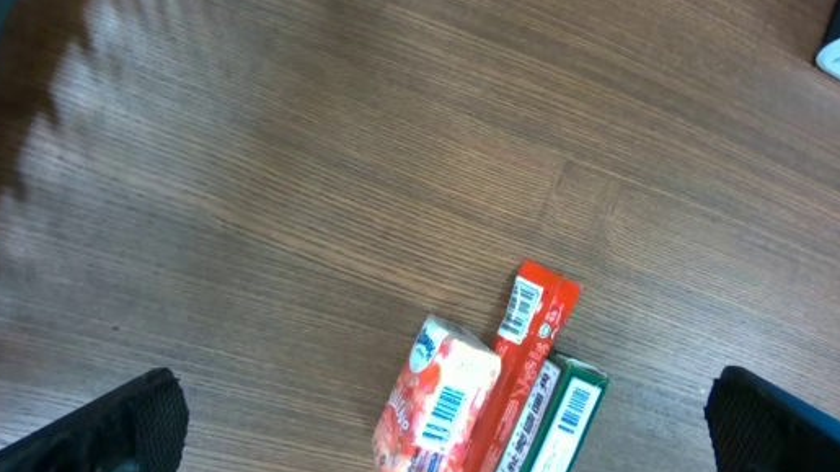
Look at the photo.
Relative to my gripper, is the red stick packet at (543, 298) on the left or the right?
Right
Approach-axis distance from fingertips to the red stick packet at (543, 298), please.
0.162 meters
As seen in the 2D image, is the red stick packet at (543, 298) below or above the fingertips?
Above
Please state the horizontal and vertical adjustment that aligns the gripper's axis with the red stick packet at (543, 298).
Right by 0.050 meters, down by 0.093 meters
